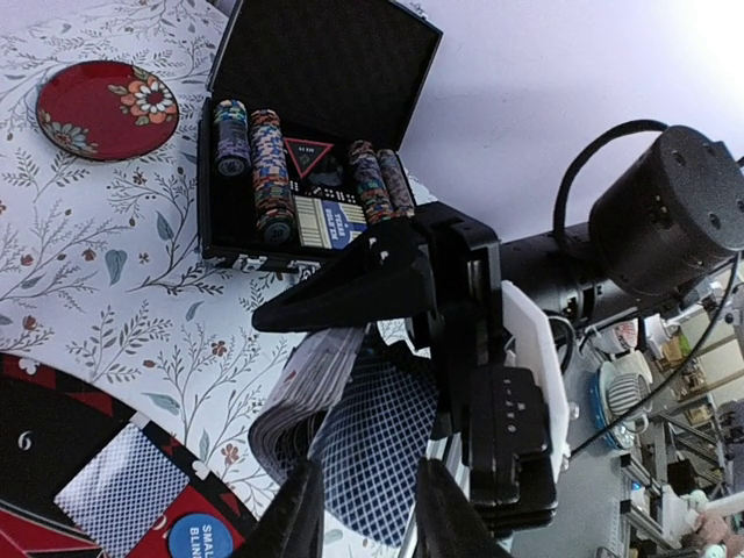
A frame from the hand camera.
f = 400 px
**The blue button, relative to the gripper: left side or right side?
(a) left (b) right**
(a) left

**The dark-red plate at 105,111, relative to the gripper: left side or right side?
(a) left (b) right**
(a) left

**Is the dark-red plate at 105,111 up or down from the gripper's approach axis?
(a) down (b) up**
(b) up

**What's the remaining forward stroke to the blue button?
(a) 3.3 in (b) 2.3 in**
(b) 2.3 in

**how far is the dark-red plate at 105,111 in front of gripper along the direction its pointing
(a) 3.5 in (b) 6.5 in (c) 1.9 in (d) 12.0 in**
(d) 12.0 in

